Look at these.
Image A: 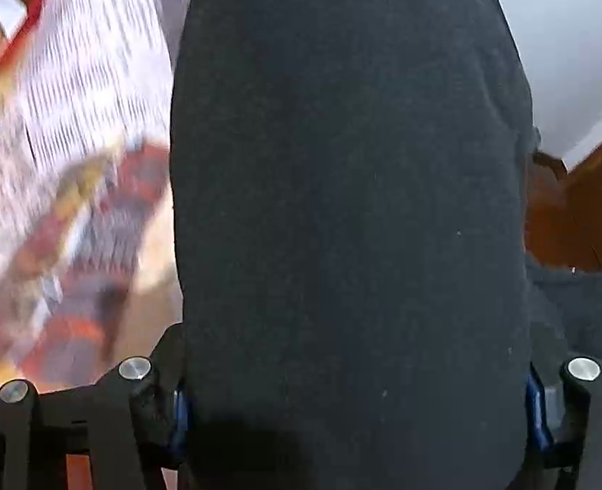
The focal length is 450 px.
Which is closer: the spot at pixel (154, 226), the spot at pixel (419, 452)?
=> the spot at pixel (419, 452)
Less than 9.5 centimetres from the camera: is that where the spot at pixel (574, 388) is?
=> yes
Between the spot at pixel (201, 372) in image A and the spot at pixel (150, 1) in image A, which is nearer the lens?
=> the spot at pixel (201, 372) in image A
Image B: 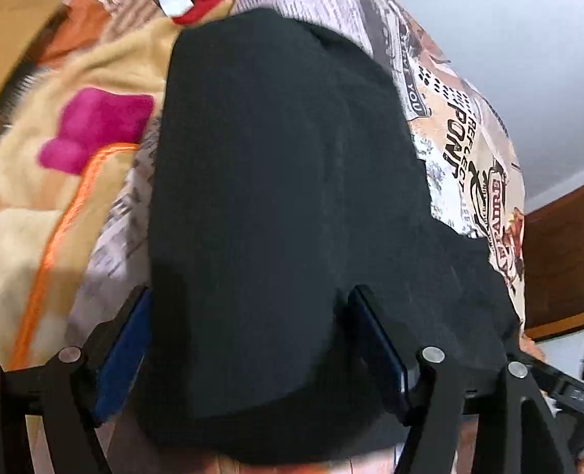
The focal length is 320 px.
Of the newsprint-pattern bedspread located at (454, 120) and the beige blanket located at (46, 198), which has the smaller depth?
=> the beige blanket
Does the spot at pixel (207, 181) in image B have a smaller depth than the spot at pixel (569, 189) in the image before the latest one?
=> yes
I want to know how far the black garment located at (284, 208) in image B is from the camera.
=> 13.4 centimetres
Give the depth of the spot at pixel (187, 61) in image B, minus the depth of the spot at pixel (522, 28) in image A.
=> -123.3 centimetres
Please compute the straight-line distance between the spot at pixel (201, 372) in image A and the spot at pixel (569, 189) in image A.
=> 241.3 centimetres
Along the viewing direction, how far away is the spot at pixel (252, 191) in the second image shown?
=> 13.1 centimetres
